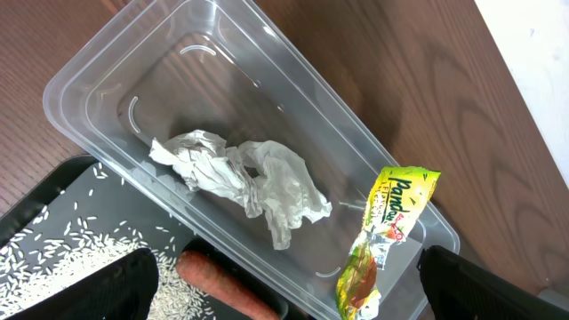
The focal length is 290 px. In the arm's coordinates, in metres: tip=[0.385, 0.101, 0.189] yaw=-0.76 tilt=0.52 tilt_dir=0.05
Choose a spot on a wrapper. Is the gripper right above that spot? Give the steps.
Wrapper: pixel (404, 187)
Spot straight below the gripper: (215, 183)
Gap right in the picture ≈ 0.138 m
Gap up in the picture ≈ 0.001 m
Picture right, in the arm's axes = (cos(yaw), sin(yaw)) = (cos(-0.76), sin(-0.76)) = (0.725, -0.689)
Picture up, in the arm's axes = (-sin(yaw), cos(yaw)) = (0.689, 0.725)
Move = gap right · picture right + gap up · picture up = 0.138 · (0.725, -0.689) + 0.001 · (0.689, 0.725) = (0.101, -0.094) m
Goal = tip + move = (0.385, 0.101) + (0.101, -0.094) = (0.486, 0.007) m
Length of the move = √(0.101² + (-0.094)²) = 0.138 m
Lined up (within 0.02 m)? 0.138 ≥ 0.02, so no
